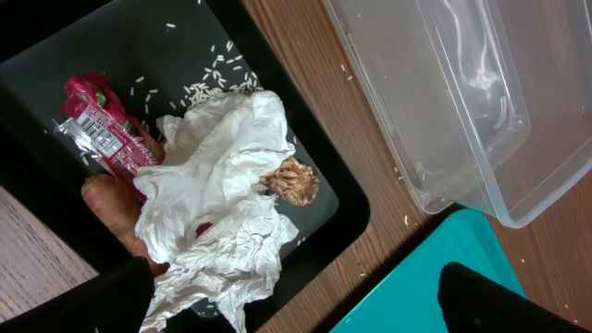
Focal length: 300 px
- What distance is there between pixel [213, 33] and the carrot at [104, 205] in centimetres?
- 15.2 centimeters
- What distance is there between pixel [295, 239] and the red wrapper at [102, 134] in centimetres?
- 17.9 centimeters
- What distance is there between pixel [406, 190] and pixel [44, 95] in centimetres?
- 32.7 centimeters
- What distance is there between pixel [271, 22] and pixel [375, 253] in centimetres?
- 25.0 centimeters
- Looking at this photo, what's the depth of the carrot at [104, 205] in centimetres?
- 20.2 centimeters
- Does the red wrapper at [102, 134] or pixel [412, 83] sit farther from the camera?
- pixel [412, 83]
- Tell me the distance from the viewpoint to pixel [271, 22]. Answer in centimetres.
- 25.6 centimeters
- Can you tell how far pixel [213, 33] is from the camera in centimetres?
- 24.0 centimeters
